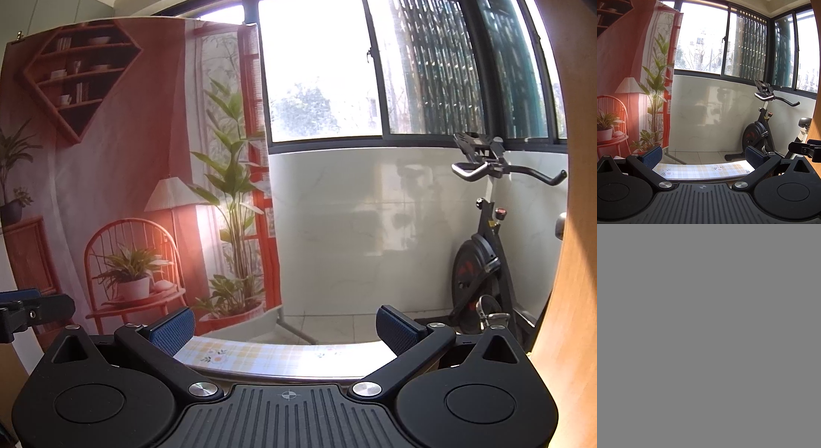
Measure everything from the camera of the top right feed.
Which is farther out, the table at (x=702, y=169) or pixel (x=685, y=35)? pixel (x=685, y=35)
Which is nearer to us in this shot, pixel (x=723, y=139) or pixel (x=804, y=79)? pixel (x=804, y=79)
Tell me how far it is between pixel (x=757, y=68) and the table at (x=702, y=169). 1.79m
